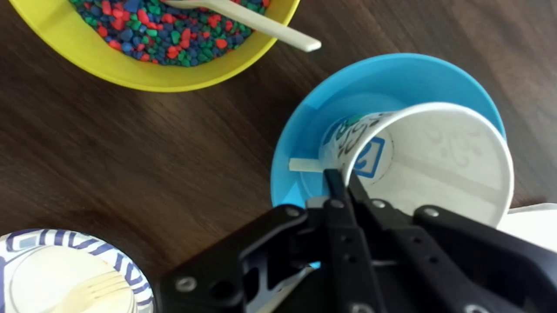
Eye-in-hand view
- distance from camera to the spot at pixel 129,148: 10 inches
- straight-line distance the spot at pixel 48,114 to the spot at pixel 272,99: 7 inches
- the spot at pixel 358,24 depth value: 10 inches
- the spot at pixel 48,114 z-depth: 10 inches
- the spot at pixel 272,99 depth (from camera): 11 inches
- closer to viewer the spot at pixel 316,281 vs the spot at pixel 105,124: the spot at pixel 316,281
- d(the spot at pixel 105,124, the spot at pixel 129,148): 1 inch
